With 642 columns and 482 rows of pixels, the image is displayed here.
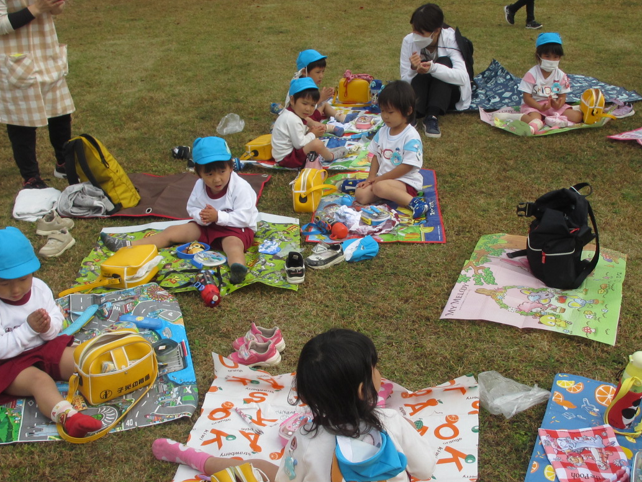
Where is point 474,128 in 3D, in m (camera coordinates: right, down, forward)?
(1.74, -1.27, 7.49)

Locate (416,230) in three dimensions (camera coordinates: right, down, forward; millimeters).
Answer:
(795, -81, 5444)

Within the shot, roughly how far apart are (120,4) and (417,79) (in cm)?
884

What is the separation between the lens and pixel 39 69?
5730 millimetres

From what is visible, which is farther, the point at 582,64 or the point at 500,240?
the point at 582,64

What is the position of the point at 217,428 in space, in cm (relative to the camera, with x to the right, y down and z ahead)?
(-56, 100, 349)

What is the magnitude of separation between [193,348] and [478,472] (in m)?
1.94

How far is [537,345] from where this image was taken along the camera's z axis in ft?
13.2

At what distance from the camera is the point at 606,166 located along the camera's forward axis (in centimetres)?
645

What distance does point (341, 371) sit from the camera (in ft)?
8.08

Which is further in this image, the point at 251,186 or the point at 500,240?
the point at 251,186

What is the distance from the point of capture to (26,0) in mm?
5536

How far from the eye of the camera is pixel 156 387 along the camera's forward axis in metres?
3.80

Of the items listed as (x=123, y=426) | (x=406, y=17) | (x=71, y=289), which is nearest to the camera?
(x=123, y=426)

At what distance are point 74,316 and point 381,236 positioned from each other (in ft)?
7.85

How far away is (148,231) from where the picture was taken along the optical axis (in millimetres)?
5501

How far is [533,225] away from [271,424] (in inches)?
94.3

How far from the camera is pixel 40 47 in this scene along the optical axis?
5.74 metres

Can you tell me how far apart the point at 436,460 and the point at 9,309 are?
8.00ft

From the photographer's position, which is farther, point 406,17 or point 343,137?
point 406,17

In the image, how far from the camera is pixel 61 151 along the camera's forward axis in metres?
6.31

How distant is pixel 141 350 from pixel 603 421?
2.53 m

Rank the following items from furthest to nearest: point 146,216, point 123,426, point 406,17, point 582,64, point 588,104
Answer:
point 406,17 > point 582,64 > point 588,104 > point 146,216 > point 123,426
